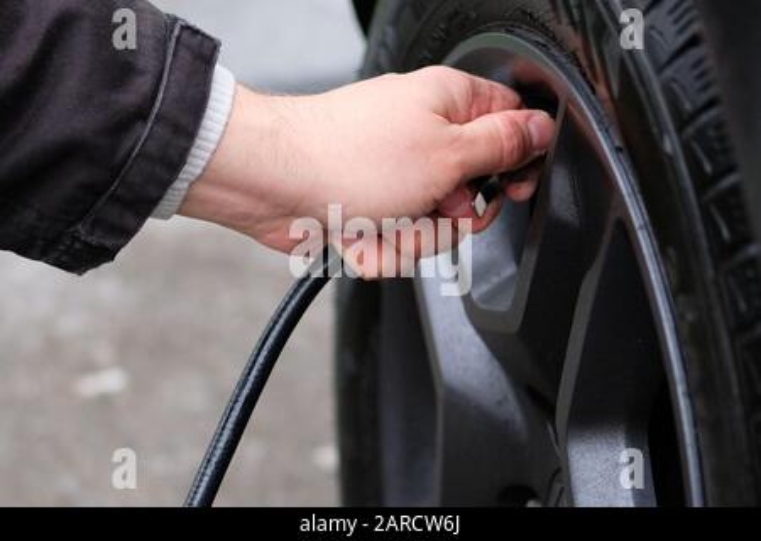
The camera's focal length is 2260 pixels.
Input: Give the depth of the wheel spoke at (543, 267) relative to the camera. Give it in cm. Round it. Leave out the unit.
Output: 120
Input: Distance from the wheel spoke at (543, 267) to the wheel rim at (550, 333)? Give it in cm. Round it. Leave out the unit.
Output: 5
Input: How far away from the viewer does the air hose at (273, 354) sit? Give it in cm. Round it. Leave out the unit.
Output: 126
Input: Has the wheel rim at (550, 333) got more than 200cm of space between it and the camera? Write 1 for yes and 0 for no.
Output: 0
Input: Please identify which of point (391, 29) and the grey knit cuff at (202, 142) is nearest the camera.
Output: grey knit cuff at (202, 142)
